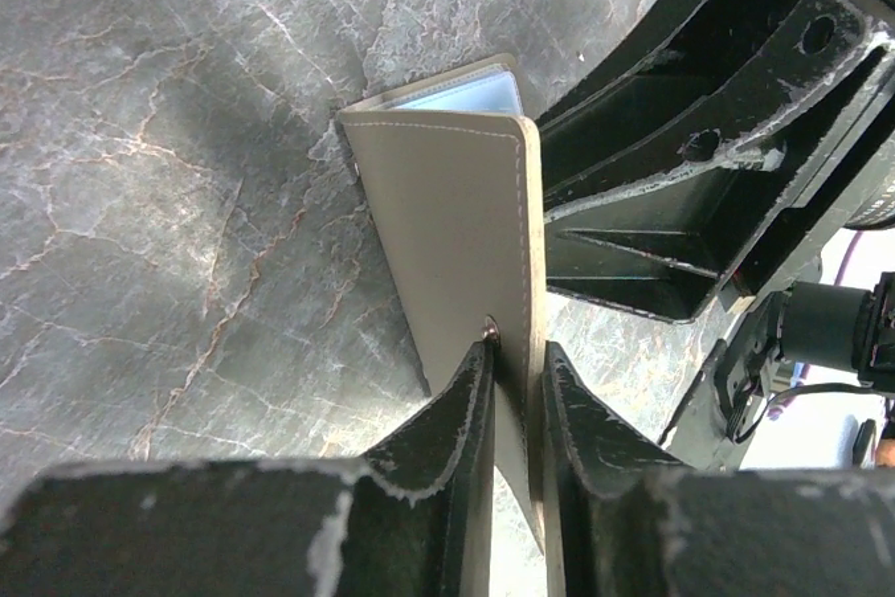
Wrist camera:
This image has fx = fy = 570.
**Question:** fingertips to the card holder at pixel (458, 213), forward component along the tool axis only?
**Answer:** 1.4 centimetres.

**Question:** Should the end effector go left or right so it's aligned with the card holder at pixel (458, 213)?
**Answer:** Left.

